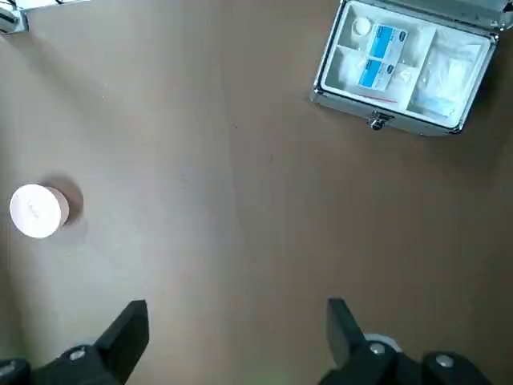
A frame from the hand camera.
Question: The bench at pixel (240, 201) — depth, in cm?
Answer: 67.4 centimetres

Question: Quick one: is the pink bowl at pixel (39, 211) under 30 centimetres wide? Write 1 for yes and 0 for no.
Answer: 1

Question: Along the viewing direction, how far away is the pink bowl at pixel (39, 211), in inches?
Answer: 28.5 inches

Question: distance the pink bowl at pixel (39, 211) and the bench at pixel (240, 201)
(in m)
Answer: 0.479 metres

